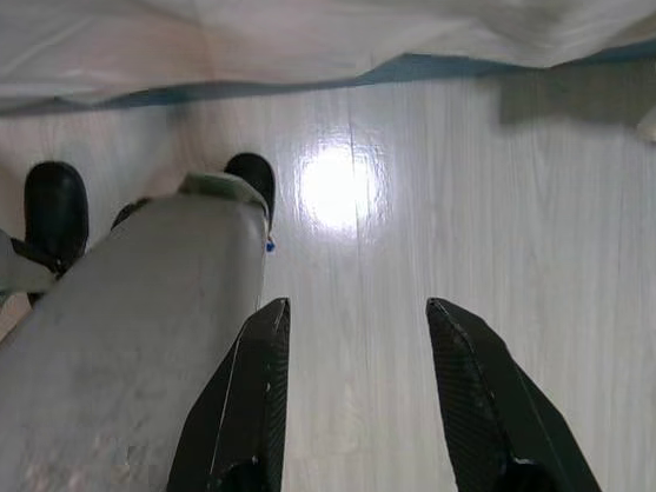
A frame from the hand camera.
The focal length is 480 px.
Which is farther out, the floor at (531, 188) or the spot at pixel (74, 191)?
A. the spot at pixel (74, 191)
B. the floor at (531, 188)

B

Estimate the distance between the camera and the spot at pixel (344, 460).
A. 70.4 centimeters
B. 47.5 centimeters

A

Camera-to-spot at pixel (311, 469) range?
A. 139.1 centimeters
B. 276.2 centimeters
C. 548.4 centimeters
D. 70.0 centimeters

D

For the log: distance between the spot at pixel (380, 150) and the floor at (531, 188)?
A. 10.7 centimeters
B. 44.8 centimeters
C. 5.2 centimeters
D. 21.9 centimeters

D

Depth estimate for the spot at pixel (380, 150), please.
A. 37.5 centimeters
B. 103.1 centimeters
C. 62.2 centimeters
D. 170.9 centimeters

C

